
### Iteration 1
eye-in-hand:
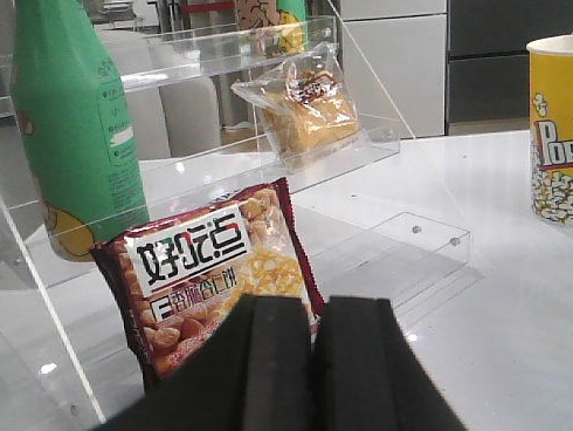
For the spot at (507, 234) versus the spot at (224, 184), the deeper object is the spot at (507, 234).
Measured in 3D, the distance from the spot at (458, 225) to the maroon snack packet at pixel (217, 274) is 32.8 centimetres.
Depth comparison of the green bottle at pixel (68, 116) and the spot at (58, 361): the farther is the spot at (58, 361).

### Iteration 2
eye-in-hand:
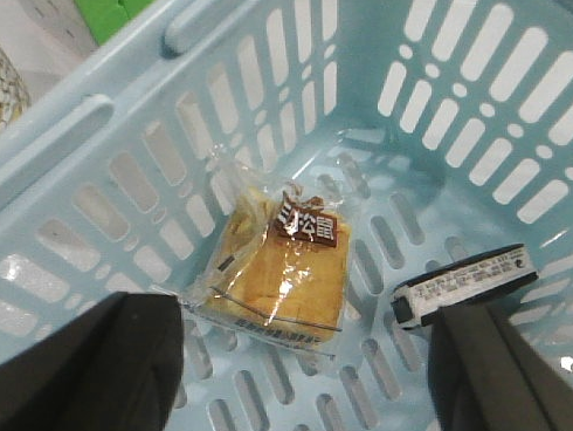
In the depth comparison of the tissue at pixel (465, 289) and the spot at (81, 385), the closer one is the spot at (81, 385).
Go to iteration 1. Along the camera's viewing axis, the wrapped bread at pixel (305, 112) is 48.6 centimetres out.
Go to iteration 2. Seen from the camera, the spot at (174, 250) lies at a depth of 33.9 centimetres.
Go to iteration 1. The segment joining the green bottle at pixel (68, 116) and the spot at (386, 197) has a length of 44.0 centimetres.
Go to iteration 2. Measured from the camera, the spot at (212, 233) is 36.4 centimetres away.
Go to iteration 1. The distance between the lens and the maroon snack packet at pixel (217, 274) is 37.5 centimetres.
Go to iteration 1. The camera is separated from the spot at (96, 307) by 52.9 centimetres.
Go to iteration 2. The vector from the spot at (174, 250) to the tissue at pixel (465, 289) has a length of 16.7 centimetres.
